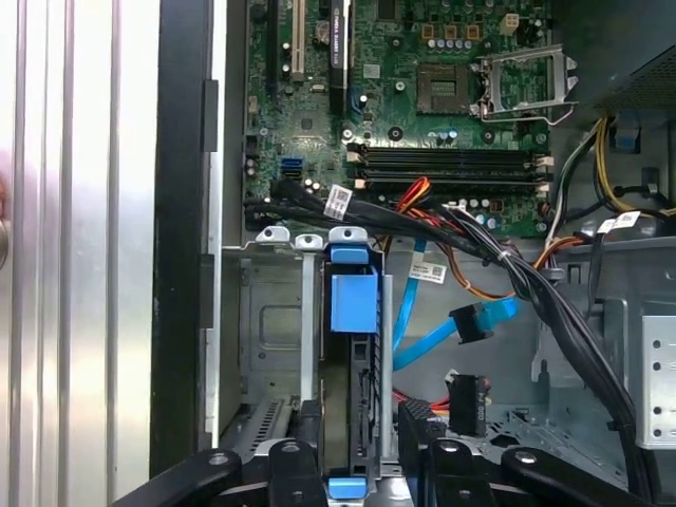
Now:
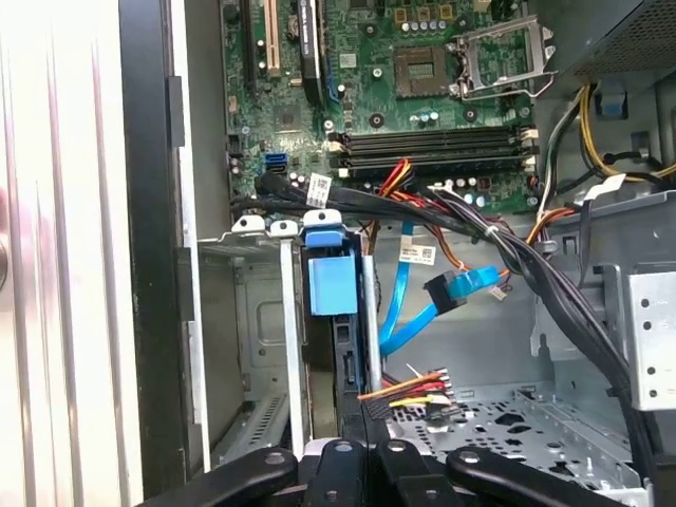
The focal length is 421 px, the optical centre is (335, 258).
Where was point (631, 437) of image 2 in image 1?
[629, 472]
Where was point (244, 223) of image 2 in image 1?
[269, 233]
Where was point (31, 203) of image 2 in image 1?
[37, 186]
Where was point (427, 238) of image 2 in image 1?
[435, 254]
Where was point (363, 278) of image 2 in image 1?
[383, 297]
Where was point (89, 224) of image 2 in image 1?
[95, 212]
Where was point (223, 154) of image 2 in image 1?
[240, 155]
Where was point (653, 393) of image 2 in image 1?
[657, 432]
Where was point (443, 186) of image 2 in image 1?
[456, 205]
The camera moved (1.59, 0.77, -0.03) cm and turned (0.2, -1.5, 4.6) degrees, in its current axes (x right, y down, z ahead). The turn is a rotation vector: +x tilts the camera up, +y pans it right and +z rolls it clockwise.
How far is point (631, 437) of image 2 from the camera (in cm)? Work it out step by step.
In image 1: (629, 472)
Lens distortion: small
Without the rotation = (629, 472) rotated by (-0.2, 1.5, -4.6) degrees = (663, 453)
Parallax in x = 663 − 631 = 32 px
Pixels from centre = 663 − 335 = 328 px
Depth = (focal length × move right − pixels from centre × move ahead) ÷ parallax = (421 × 1.59 − 328 × (-0.03)) ÷ 32 = (669.39 − (-9.84)) ÷ 32 = 679.23 ÷ 32 = 21.2 cm
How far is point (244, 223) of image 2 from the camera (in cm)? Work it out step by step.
In image 1: (269, 233)
Lens distortion: small
Without the rotation = (269, 233) rotated by (-0.2, 1.5, -4.6) degrees = (279, 239)
Parallax in x = 279 − 244 = 35 px
Pixels from centre = 279 − 335 = -56 px
Depth = (focal length × move right − pixels from centre × move ahead) ÷ parallax = (421 × 1.59 − (-56) × (-0.03)) ÷ 35 = (669.39 − 1.68) ÷ 35 = 667.71 ÷ 35 = 19.1 cm
